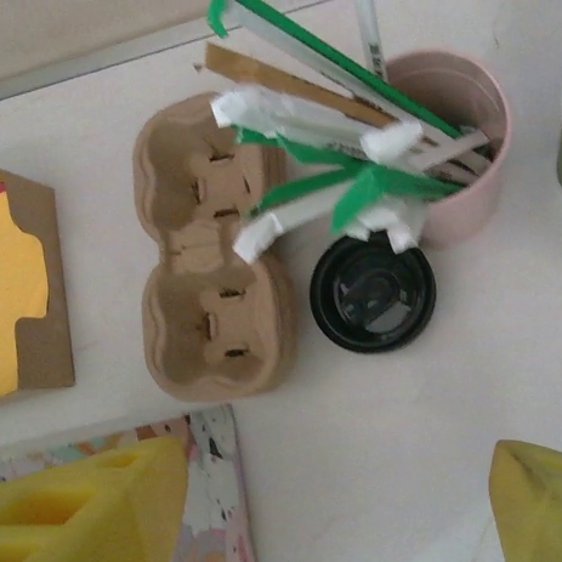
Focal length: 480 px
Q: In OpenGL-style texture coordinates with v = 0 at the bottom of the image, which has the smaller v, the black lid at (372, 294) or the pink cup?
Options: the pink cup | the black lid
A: the black lid
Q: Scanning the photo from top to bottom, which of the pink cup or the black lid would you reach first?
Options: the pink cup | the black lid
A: the pink cup
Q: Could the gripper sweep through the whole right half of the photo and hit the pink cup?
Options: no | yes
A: yes
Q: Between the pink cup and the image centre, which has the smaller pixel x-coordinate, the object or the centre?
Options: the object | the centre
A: the centre
